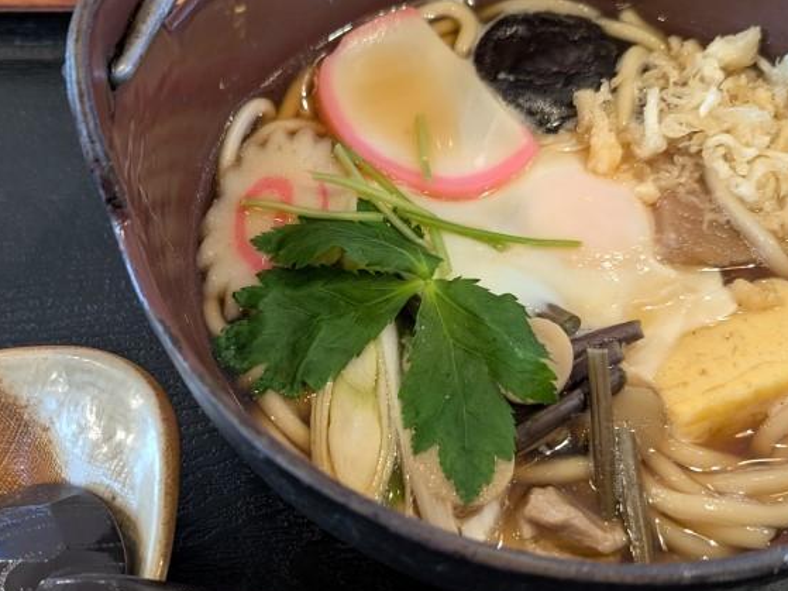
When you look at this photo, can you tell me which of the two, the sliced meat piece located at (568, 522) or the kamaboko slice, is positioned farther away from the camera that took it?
the kamaboko slice

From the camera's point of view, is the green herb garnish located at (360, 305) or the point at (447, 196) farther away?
the point at (447, 196)

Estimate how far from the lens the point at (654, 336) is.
approx. 25.4 centimetres

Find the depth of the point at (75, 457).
approx. 25.4 centimetres

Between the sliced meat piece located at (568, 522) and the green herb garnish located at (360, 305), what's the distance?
approx. 6.0 centimetres

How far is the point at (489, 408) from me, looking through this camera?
approx. 22.7 centimetres

